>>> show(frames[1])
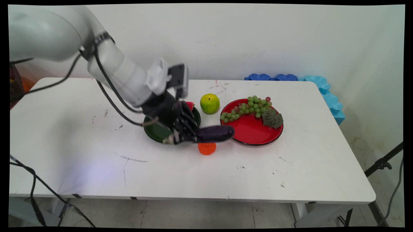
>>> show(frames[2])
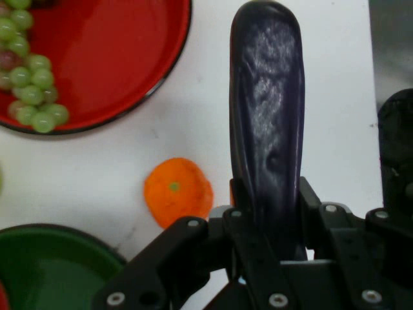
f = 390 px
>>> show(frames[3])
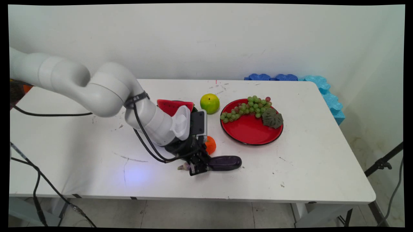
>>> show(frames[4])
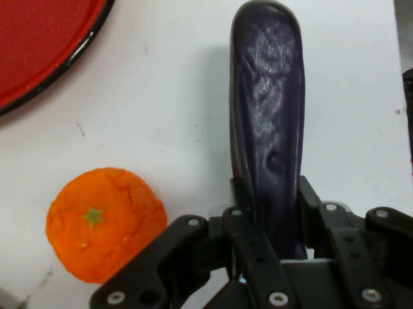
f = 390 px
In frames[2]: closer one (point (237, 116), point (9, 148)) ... Point (237, 116)
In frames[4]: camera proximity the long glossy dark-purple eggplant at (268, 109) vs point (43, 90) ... The long glossy dark-purple eggplant at (268, 109)
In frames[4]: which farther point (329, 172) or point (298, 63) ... Point (329, 172)
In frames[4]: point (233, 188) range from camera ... 18.1 centimeters
